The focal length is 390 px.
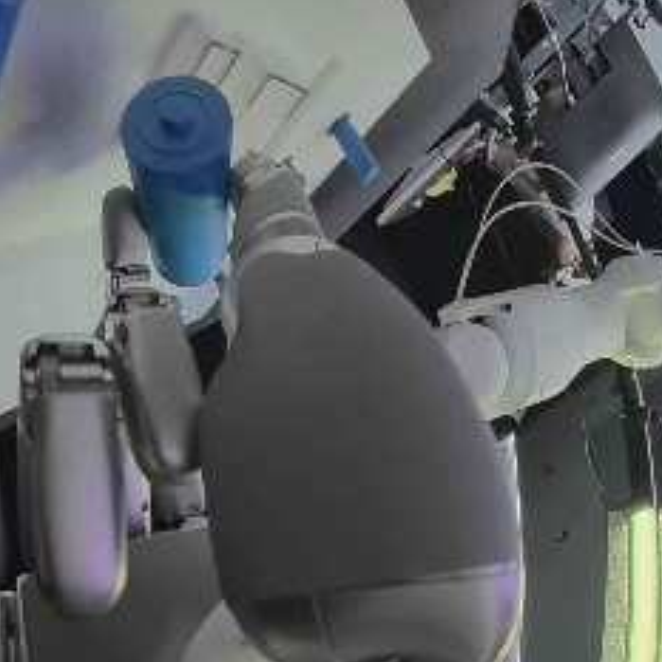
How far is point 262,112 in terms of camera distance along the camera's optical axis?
0.166 meters

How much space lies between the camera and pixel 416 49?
28.6 cm

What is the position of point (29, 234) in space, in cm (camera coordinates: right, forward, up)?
(-12.9, 12.8, 3.4)

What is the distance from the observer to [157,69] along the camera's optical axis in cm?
11.8

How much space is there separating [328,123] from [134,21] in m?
0.181

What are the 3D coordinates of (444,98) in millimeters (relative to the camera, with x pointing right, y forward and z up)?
(167, 488, 245)

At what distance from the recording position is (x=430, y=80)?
38.7 cm

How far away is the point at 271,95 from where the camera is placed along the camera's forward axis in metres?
0.154

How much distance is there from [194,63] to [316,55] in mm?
94

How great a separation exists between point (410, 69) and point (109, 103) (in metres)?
0.276

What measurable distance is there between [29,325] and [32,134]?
0.423ft

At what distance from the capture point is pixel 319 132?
26.2cm

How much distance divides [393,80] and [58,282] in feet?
0.933

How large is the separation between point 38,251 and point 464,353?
0.373m

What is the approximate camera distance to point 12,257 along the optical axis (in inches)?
5.07

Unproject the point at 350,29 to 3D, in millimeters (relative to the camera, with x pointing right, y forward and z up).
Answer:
(19, 192, 133)

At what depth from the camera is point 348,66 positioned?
8.71 inches

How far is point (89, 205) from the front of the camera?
14.9cm
